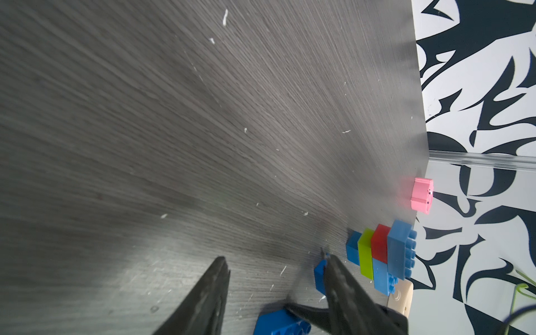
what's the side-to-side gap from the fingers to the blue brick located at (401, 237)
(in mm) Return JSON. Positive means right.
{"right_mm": 153}
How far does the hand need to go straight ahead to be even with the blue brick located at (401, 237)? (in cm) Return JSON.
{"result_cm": 9.8}
